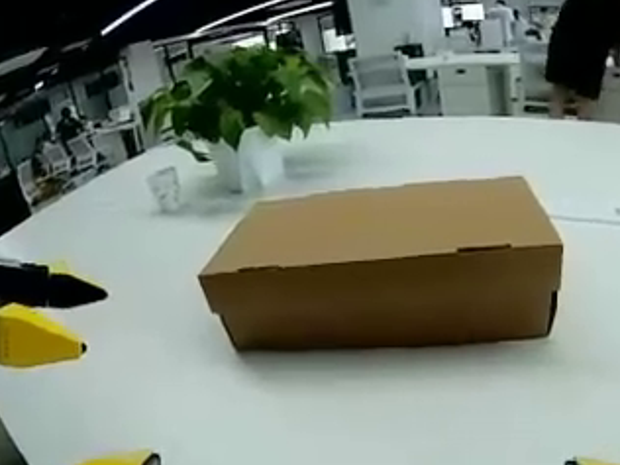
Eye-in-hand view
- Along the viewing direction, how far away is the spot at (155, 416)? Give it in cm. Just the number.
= 33
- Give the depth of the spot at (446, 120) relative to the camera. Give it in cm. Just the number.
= 107
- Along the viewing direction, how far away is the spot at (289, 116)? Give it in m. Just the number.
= 0.78
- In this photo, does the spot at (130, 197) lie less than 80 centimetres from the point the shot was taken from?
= no
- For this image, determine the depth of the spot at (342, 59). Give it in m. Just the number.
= 5.34
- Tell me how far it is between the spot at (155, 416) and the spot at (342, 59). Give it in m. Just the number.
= 5.64
